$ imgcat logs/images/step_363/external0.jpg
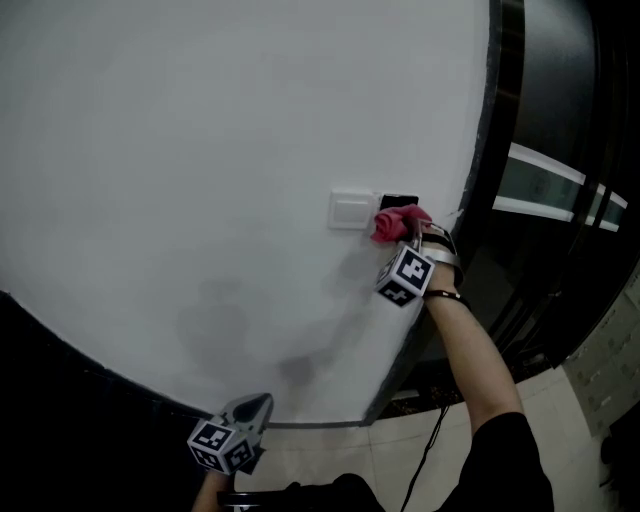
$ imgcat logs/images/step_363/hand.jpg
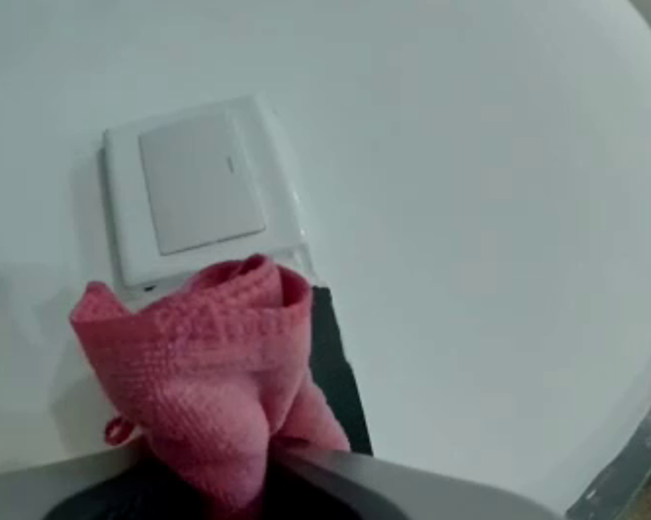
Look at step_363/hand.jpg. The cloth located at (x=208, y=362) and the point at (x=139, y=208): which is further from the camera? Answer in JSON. {"value": "point at (x=139, y=208)"}
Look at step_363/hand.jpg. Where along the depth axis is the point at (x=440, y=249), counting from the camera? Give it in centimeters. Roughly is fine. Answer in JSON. {"value_cm": 16}
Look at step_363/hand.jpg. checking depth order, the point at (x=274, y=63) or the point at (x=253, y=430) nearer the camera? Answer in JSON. {"value": "point at (x=253, y=430)"}
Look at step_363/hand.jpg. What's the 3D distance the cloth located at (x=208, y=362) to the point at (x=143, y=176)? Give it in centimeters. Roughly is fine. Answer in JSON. {"value_cm": 10}
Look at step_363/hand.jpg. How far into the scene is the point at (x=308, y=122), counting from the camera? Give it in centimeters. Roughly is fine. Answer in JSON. {"value_cm": 15}
